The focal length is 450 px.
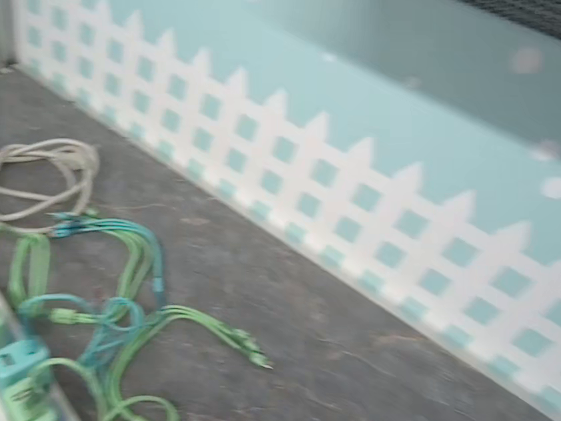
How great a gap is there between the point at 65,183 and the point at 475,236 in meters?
0.50

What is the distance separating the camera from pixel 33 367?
0.30 m

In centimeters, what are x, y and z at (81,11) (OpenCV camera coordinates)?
(-30.7, -28.5, 67.2)

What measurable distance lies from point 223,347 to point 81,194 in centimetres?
26.6

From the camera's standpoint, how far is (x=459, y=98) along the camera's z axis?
52.0 cm

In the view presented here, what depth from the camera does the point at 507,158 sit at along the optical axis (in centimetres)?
52.4

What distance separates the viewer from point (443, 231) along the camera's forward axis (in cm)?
57.9

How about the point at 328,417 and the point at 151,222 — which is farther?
the point at 151,222

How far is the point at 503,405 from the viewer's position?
0.55 metres

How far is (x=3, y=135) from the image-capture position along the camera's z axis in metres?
0.58

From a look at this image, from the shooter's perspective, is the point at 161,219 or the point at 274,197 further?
the point at 274,197

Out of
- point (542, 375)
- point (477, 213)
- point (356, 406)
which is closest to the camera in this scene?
point (356, 406)

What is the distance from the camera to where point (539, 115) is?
500 millimetres

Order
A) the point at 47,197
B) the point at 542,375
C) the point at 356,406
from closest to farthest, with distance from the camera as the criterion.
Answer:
the point at 356,406, the point at 47,197, the point at 542,375

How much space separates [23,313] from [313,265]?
0.36m

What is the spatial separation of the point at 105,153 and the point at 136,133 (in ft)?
0.33

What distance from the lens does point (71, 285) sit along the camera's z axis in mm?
449

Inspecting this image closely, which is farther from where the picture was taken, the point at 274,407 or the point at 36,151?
the point at 36,151

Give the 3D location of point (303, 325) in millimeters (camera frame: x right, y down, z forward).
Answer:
(23, 126, 527)

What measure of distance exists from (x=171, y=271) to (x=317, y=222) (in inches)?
8.77

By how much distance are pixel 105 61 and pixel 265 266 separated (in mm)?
399

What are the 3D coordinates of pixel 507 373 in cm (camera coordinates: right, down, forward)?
(27.2, 19.4, 61.0)

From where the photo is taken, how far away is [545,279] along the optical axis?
55.3cm
